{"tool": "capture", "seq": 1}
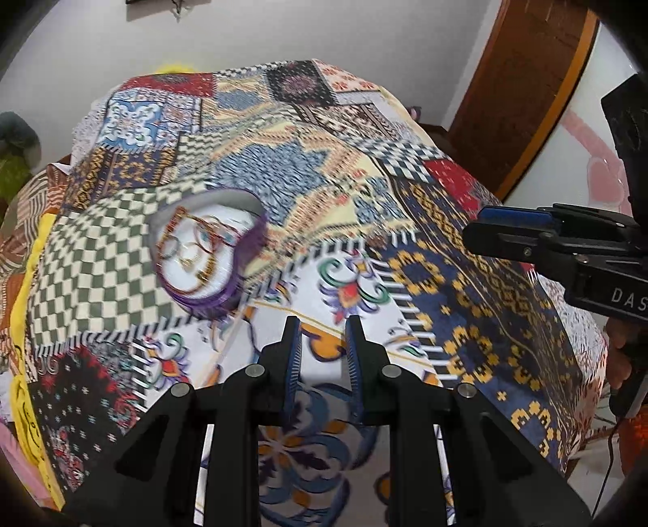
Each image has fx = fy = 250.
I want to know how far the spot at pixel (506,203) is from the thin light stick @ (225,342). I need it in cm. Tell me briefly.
Straight line: 135.8 centimeters.
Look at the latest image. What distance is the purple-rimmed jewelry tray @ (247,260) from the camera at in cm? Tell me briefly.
18.7 centimeters.
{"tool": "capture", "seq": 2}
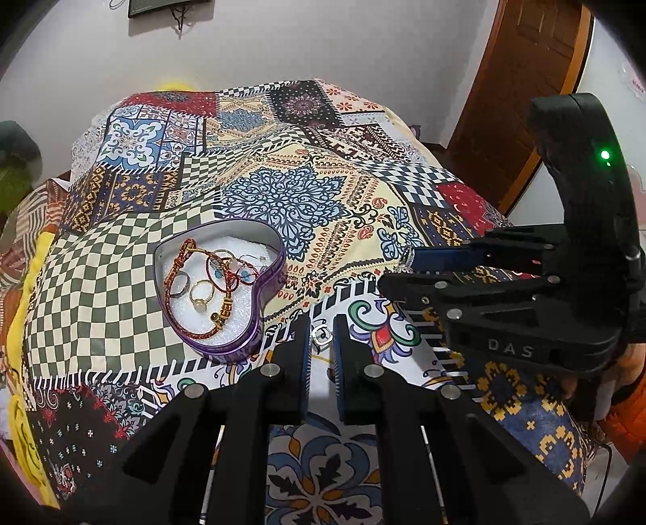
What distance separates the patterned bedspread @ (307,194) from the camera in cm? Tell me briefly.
24.2 centimeters or so.
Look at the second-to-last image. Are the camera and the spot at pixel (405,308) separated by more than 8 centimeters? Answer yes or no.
yes
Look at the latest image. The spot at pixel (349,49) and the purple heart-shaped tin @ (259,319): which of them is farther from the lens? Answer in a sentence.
The spot at pixel (349,49) is further away.
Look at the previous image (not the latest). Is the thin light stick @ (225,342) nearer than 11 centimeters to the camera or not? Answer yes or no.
no
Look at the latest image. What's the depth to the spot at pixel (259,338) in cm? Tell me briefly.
Roughly 15.8 centimeters from the viewpoint.
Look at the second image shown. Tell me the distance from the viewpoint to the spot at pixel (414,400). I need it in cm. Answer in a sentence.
That's 6.3 centimeters.
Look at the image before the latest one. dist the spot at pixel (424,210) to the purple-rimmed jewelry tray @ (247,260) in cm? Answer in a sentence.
The distance is about 17.6 centimeters.
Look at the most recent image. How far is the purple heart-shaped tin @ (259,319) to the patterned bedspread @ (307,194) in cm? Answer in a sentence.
The distance is about 14.1 centimeters.
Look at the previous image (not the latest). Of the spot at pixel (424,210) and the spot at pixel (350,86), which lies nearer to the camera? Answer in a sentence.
The spot at pixel (424,210) is nearer the lens.
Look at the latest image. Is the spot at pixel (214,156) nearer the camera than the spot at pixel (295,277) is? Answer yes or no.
no
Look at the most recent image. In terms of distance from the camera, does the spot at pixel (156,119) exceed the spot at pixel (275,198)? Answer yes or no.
yes
